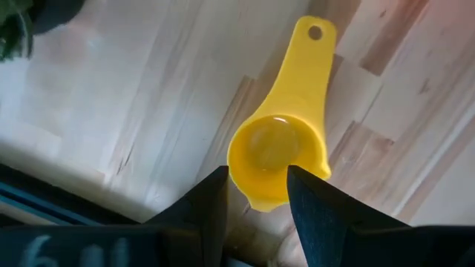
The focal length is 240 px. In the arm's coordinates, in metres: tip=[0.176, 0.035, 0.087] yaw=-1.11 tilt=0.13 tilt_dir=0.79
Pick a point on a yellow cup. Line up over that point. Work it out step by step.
Yellow cup: pixel (276, 149)
Going straight down, the gripper lands at: (256, 133)
Gap right in the image ≈ 0.017 m
Gap up in the image ≈ -0.014 m
Image right, in the arm's axes = (cos(yaw), sin(yaw)) = (cos(-1.11), sin(-1.11)) = (0.445, -0.896)
Image up, in the arm's axes = (-sin(yaw), cos(yaw)) = (0.896, 0.445)
Move = gap right × image right + gap up × image up = 0.017 × (0.445, -0.896) + (-0.014) × (0.896, 0.445) = (-0.005, -0.021) m
Goal = tip + move = (0.176, 0.035) + (-0.005, -0.021) = (0.171, 0.014) m
Length of the move = √((-0.005)² + (-0.021)²) = 0.022 m
Lined up before moving (within 0.02 m)? 0.022 ≥ 0.02, so no
